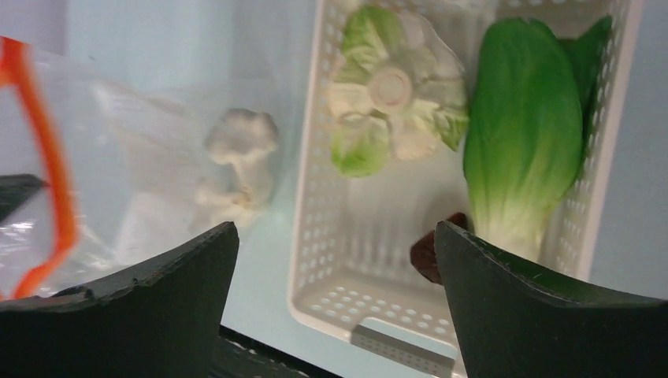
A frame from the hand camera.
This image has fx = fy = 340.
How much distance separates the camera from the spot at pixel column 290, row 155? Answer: roughly 395 mm
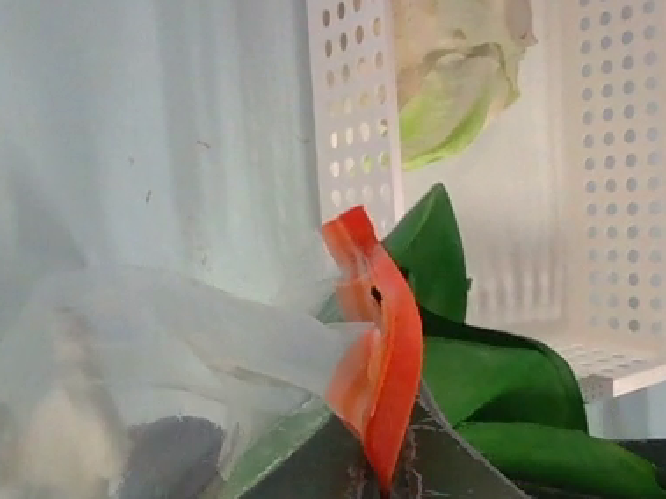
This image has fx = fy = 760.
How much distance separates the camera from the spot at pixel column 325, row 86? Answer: roughly 390 mm
